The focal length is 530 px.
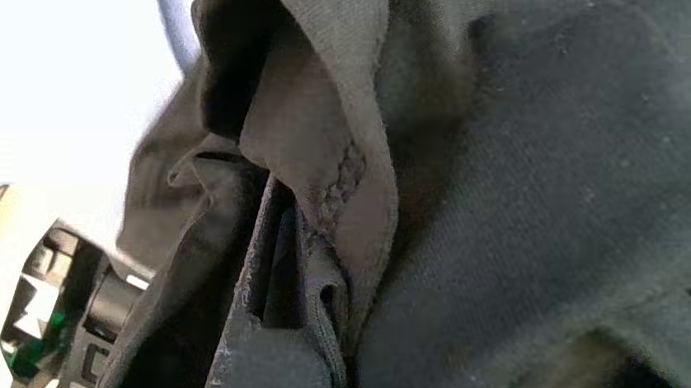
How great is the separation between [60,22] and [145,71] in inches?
2.12

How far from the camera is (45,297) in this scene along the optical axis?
75.6 centimetres

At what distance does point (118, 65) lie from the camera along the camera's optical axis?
0.914 ft

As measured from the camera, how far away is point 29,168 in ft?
1.030

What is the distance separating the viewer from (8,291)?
2.459 feet

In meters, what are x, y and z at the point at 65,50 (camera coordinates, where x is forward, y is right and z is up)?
(0.277, -0.157, 0.080)

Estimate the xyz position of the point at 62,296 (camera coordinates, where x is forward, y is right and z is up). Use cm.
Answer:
(76.0, -42.7, -15.5)

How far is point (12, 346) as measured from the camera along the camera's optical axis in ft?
2.574

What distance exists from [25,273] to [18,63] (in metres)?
0.577

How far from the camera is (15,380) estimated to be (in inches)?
31.11

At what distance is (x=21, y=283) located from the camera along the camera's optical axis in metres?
0.750

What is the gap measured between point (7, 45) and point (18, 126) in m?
0.050

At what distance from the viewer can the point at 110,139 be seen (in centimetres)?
29.7

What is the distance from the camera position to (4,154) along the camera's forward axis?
0.313 metres

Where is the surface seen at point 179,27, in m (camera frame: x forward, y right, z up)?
(0.270, -0.089, 0.089)
